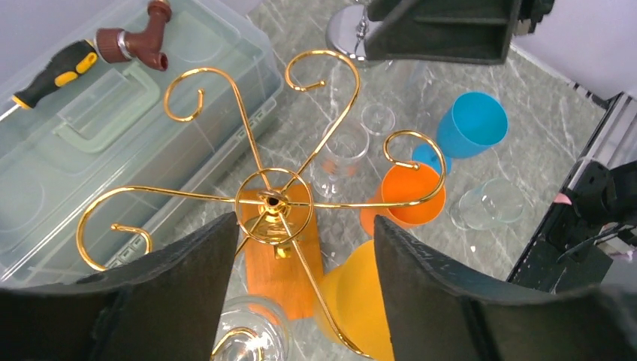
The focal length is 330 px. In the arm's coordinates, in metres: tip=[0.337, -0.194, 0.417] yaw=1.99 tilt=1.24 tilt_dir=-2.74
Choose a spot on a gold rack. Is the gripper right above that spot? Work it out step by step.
Gold rack: pixel (273, 202)
Spot straight below the gripper: (300, 277)
Gap right in the image ≈ -0.021 m
Gap up in the image ≈ 0.030 m
Image right, in the arm's axes = (cos(yaw), sin(yaw)) = (cos(1.99), sin(1.99)) = (-0.407, 0.913)
Image up, in the arm's axes = (-sin(yaw), cos(yaw)) = (-0.913, -0.407)
Move = gap right × image right + gap up × image up = -0.021 × (-0.407, 0.913) + 0.030 × (-0.913, -0.407) = (-0.019, -0.031) m
Goal = tip + move = (0.337, -0.194) + (-0.019, -0.031) = (0.318, -0.225) m
Length of the move = √((-0.019)² + (-0.031)²) = 0.036 m
Lined up (within 0.02 m)? 0.036 ≥ 0.02, so no
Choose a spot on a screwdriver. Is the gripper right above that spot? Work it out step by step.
Screwdriver: pixel (76, 58)
Spot straight below the gripper: (300, 277)
Gap right in the image ≈ -0.261 m
Gap up in the image ≈ 0.217 m
Image right, in the arm's axes = (cos(yaw), sin(yaw)) = (cos(1.99), sin(1.99)) = (-0.407, 0.913)
Image up, in the arm's axes = (-sin(yaw), cos(yaw)) = (-0.913, -0.407)
Move = gap right × image right + gap up × image up = -0.261 × (-0.407, 0.913) + 0.217 × (-0.913, -0.407) = (-0.092, -0.327) m
Goal = tip + move = (0.337, -0.194) + (-0.092, -0.327) = (0.245, -0.521) m
Length of the move = √((-0.092)² + (-0.327)²) = 0.340 m
Lined up (within 0.02 m)? 0.340 ≥ 0.02, so no
